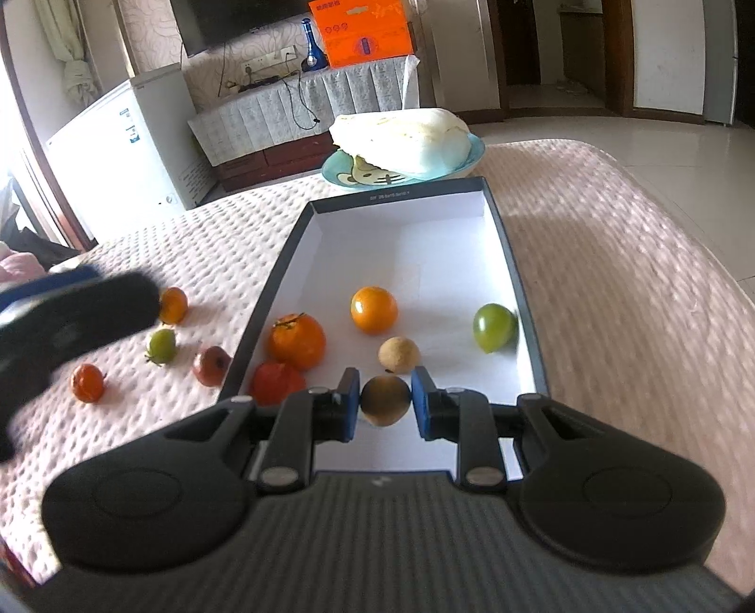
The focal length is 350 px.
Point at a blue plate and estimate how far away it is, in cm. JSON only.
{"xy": [339, 169], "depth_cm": 44.2}
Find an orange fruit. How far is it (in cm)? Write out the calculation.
Pixel: (373, 305)
Endpoints: (350, 310), (398, 310)
Apparent size = 398 - 350 = 48 px
Actual size ≈ 3.2 cm
Distance from the camera = focal length × actual size / apparent size = 350 × 3.2 / 48 = 23.3 cm
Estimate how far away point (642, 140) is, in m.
1.55
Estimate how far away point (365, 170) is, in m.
0.45
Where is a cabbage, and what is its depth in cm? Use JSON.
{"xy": [418, 143], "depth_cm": 34.8}
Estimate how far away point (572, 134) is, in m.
1.70
